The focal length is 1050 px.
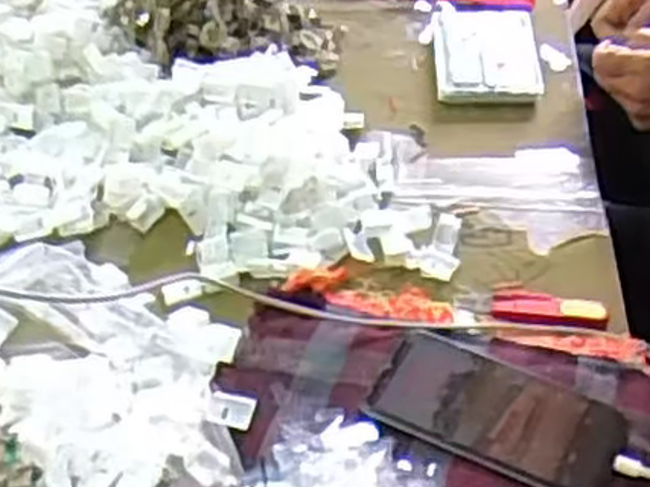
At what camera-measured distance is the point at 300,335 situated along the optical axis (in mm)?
725

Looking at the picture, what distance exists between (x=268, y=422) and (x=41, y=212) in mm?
268

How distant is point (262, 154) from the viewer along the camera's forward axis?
836 millimetres

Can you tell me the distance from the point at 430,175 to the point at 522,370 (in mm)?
229

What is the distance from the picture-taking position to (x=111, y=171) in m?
0.85

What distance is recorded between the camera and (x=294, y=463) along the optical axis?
0.66m

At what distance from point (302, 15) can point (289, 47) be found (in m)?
0.08

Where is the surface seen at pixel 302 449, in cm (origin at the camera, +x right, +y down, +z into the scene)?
(-1.3, 12.7, 66.2)

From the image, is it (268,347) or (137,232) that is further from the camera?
(137,232)

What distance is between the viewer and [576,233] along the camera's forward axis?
2.644 feet

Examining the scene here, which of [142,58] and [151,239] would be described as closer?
[151,239]

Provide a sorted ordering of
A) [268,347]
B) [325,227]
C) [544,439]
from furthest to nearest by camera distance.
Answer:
1. [325,227]
2. [268,347]
3. [544,439]

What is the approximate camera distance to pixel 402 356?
697mm

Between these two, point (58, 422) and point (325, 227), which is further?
point (325, 227)

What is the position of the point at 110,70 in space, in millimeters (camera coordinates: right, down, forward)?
(-183, -151, 940)

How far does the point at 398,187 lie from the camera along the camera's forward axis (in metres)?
0.85

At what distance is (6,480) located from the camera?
63.9cm

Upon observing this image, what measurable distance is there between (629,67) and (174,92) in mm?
387

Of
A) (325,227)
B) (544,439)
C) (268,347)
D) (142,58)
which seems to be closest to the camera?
(544,439)

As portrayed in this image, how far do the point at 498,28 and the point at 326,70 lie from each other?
0.593 feet

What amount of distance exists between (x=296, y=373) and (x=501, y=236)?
0.21 m

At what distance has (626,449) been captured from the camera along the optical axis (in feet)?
2.09

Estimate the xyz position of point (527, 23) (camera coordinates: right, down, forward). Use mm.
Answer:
(199, -218, 1011)
